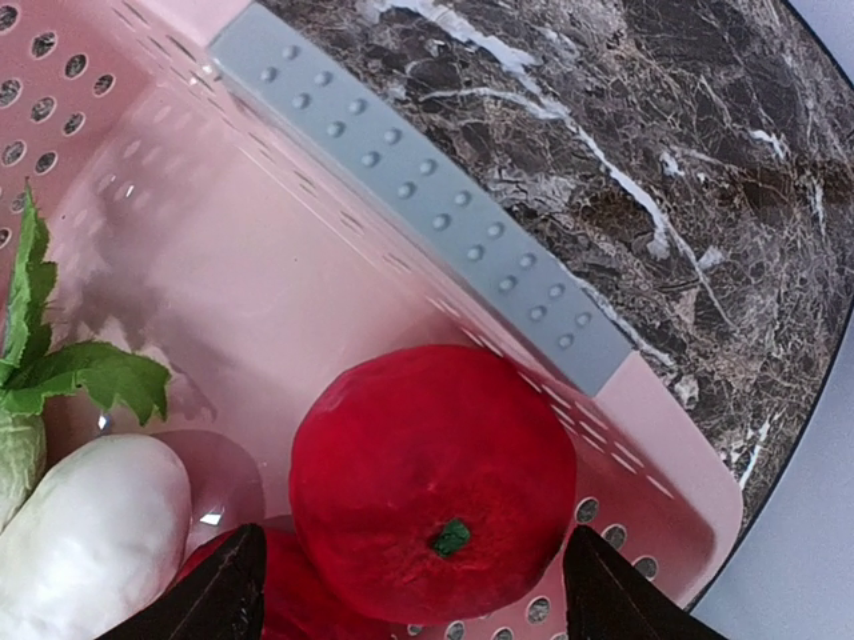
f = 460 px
<question>How distant is the red ball near (434, 467) from the gripper fingertips? Tell me briefly.</question>
<answer>2.5 centimetres, roughly.</answer>
<question>How distant is the radish near (94, 546) from the gripper fingertips? Tell me briefly.</question>
<answer>8.6 centimetres, roughly.</answer>
<question>How distant is the basket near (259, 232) from the gripper fingertips? Tell me briefly.</question>
<answer>10.1 centimetres, roughly.</answer>
